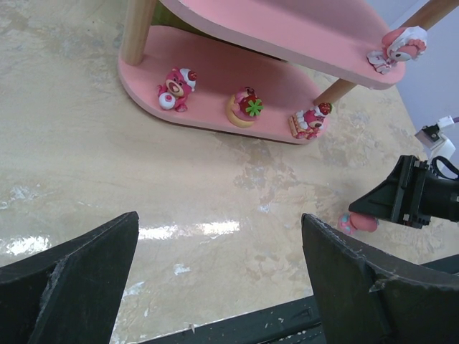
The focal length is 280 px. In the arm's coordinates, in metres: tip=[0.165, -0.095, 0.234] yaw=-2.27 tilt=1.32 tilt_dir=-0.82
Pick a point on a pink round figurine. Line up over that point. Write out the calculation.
Pink round figurine: at (405, 43)
Spot straight below the gripper: (145, 269)
Offset right in the image ≈ 0.225 m
Offset up in the image ≈ 0.235 m
Image right, in the arm's axes = (cos(yaw), sin(yaw)) = (cos(-2.27), sin(-2.27)) = (-0.644, -0.765)
Image up, in the arm's axes = (-sin(yaw), cos(yaw)) = (0.765, -0.644)
Move = offset right × image right + offset up × image up = 0.225 × (-0.644, -0.765) + 0.235 × (0.765, -0.644) = (0.035, -0.323) m
New position = tip + move = (0.165, -0.095) + (0.035, -0.323) = (0.200, -0.418) m
Length of the move = √(0.035² + (-0.323)²) = 0.325 m
Lined up before moving (within 0.02 m)? 0.325 ≥ 0.02, so no
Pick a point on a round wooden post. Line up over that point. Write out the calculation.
Round wooden post: at (139, 14)
Spot straight below the gripper: (145, 269)
Offset right in the image ≈ -0.062 m
Offset up in the image ≈ 0.254 m
Image right, in the arm's axes = (cos(yaw), sin(yaw)) = (cos(-2.27), sin(-2.27)) = (-0.644, -0.765)
Image up, in the arm's axes = (-sin(yaw), cos(yaw)) = (0.765, -0.644)
Move = offset right × image right + offset up × image up = -0.062 × (-0.644, -0.765) + 0.254 × (0.765, -0.644) = (0.234, -0.116) m
New position = tip + move = (0.165, -0.095) + (0.234, -0.116) = (0.399, -0.211) m
Length of the move = √(0.234² + (-0.116)²) = 0.261 m
Lined up before moving (within 0.02 m)? 0.261 ≥ 0.02, so no
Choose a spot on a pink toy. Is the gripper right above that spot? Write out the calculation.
Pink toy: at (179, 85)
Spot straight below the gripper: (145, 269)
Offset right in the image ≈ 0.002 m
Offset up in the image ≈ 0.220 m
Image right, in the arm's axes = (cos(yaw), sin(yaw)) = (cos(-2.27), sin(-2.27)) = (-0.644, -0.765)
Image up, in the arm's axes = (-sin(yaw), cos(yaw)) = (0.765, -0.644)
Move = offset right × image right + offset up × image up = 0.002 × (-0.644, -0.765) + 0.220 × (0.765, -0.644) = (0.167, -0.143) m
New position = tip + move = (0.165, -0.095) + (0.167, -0.143) = (0.332, -0.238) m
Length of the move = √(0.167² + (-0.143)²) = 0.220 m
Lined up (within 0.02 m)? 0.220 ≥ 0.02, so no
